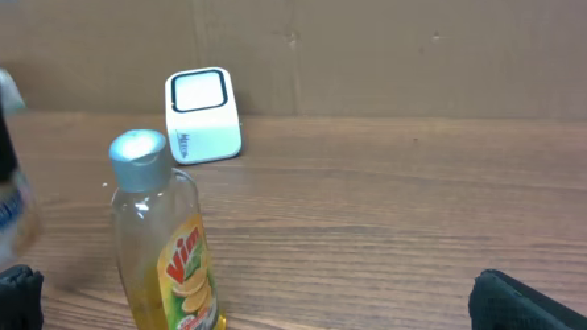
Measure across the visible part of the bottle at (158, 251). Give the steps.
True size ≈ 5.1 cm
Edges: (118, 261), (204, 241)
Size in pixels = √((204 - 118)² + (261 - 241)²) = 88 px
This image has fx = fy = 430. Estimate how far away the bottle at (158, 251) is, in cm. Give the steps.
Depth = focal length × true size / size in pixels = 430 × 5.1 / 88 = 24.9 cm
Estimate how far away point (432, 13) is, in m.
0.545
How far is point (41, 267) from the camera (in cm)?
39.6
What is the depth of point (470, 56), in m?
0.554
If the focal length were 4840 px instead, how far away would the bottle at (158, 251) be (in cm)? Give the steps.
Depth = focal length × true size / size in pixels = 4840 × 5.1 / 88 = 280.5 cm
